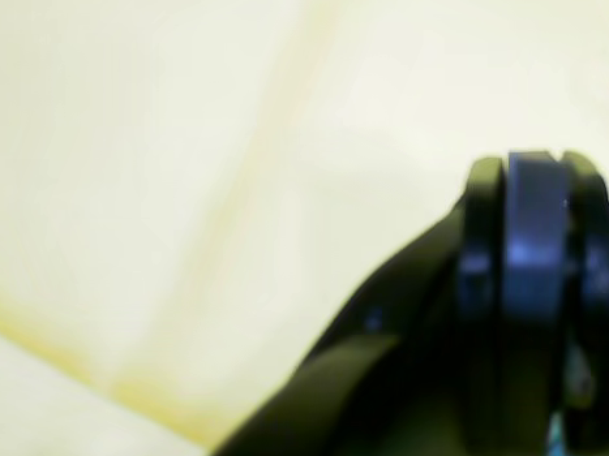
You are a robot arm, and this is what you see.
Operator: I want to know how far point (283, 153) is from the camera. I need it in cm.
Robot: Roughly 18.2 centimeters.
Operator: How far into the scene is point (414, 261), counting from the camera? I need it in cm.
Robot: Roughly 9.9 centimeters.
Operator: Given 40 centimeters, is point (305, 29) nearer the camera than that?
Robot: Yes.
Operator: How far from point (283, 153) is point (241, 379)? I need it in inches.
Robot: Roughly 2.2 inches.
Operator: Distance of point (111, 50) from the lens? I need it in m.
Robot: Roughly 0.204 meters.
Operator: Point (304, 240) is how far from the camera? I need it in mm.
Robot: Roughly 175 millimeters.
